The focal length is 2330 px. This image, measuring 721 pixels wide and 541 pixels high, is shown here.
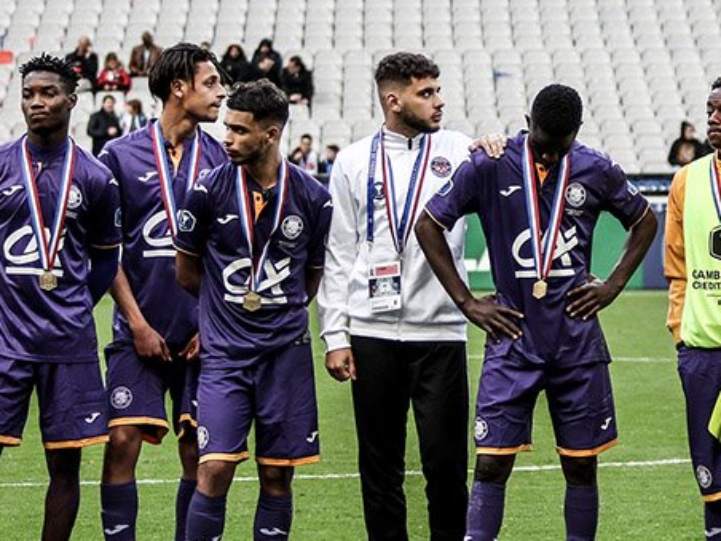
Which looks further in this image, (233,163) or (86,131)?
(86,131)

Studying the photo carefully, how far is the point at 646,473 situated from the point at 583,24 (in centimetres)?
2389

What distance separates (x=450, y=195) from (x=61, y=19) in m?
29.3

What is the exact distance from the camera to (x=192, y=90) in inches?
367

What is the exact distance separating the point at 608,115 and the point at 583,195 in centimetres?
2531

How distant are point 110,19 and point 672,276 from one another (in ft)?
95.7

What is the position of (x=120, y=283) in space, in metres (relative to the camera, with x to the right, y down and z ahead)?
(-0.93, 0.05, 9.22)

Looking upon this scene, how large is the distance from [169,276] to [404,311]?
3.33ft

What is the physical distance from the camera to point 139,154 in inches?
374

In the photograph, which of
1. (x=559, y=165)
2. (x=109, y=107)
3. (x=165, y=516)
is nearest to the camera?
(x=559, y=165)

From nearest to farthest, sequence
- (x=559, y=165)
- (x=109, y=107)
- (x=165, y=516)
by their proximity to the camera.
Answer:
(x=559, y=165) < (x=165, y=516) < (x=109, y=107)

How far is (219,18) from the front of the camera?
122 feet

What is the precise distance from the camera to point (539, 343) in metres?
8.71

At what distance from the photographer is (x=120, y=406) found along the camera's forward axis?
9.16m

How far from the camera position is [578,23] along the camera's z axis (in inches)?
1437

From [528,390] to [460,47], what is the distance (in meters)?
27.8

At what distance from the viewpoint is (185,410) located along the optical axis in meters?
9.50

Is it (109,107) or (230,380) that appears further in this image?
(109,107)

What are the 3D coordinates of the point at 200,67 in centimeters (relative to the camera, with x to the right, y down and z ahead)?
(-63, -81, 934)

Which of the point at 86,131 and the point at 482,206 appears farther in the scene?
the point at 86,131

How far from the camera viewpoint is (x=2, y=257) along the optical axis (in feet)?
29.6

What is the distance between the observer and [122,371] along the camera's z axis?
9.20 meters

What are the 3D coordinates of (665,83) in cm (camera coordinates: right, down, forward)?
(456, -279, 3456)
